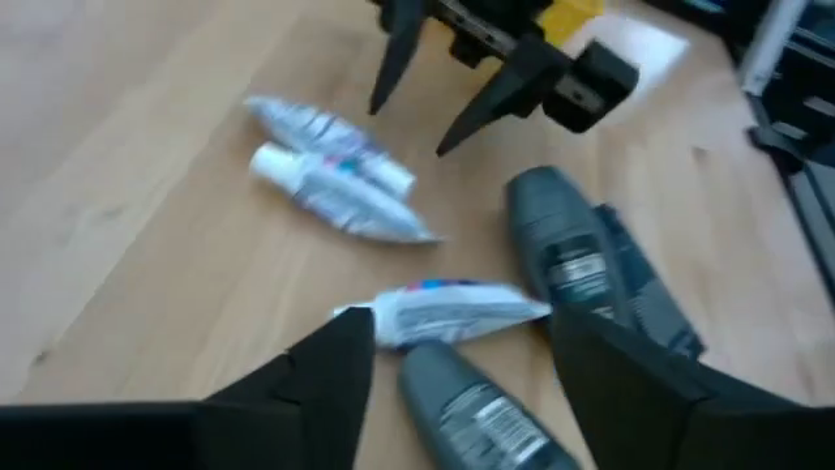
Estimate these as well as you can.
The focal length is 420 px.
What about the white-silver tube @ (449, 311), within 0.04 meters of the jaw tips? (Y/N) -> N
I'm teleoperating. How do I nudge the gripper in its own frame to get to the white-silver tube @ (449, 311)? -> 0.002 meters right; 0.034 meters down; 0.062 meters forward
